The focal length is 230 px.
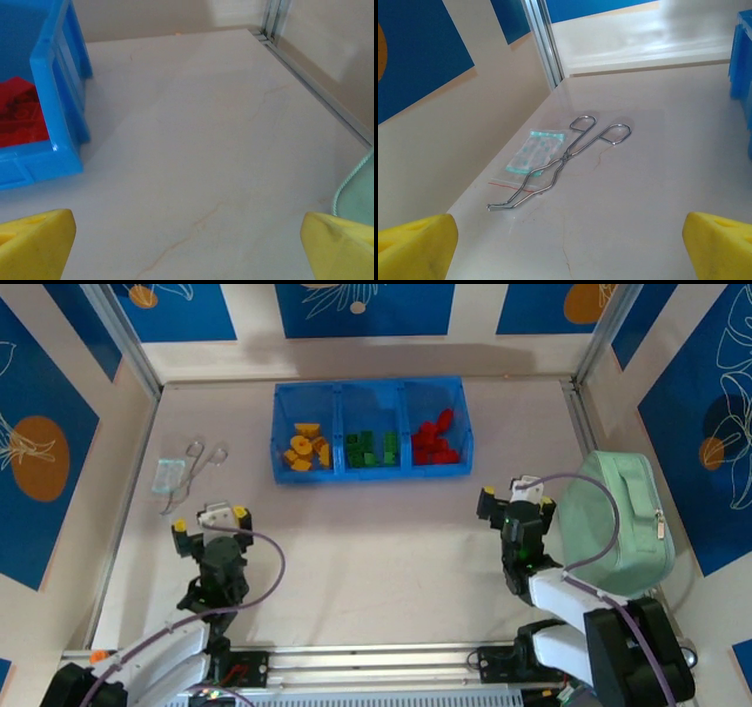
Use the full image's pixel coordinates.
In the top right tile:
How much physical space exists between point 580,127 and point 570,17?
0.984 feet

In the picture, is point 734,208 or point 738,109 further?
point 738,109

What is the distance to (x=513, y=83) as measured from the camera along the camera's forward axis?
1.620 ft

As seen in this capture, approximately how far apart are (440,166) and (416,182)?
0.132 feet

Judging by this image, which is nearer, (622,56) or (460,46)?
(460,46)

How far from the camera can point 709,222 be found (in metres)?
0.078

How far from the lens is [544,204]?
10.91 inches

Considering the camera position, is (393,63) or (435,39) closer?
(393,63)

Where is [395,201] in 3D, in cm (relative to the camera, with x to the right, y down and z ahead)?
(-21.9, 8.0, 29.4)

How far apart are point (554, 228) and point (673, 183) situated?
0.139m

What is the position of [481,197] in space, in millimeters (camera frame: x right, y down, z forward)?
(-116, 79, 314)

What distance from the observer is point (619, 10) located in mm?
486

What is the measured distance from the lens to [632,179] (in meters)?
0.272

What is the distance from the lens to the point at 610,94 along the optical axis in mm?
461

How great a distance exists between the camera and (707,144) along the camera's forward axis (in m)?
0.285

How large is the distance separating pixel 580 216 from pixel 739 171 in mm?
176

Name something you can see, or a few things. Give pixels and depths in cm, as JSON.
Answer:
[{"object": "packet", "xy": [533, 153], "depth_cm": 35.6}]

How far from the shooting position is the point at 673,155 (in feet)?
0.936
